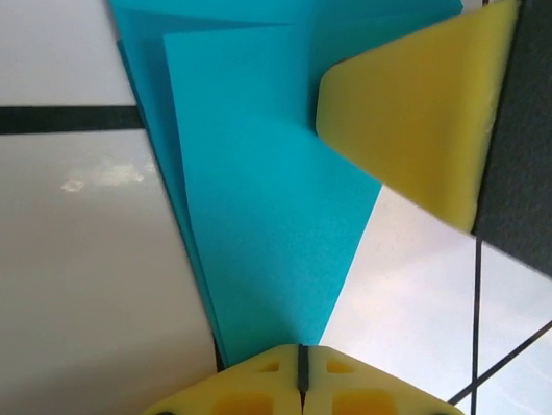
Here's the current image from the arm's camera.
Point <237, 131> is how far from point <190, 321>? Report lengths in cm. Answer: approximately 3.7 cm
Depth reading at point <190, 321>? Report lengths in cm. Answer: approximately 7.9 cm
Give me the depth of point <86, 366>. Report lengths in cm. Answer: approximately 6.9 cm
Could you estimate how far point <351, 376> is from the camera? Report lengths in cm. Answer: approximately 7.5 cm
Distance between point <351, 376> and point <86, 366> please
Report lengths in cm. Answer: approximately 4.6 cm
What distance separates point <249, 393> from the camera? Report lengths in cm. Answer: approximately 7.1 cm
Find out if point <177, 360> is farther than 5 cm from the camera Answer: yes
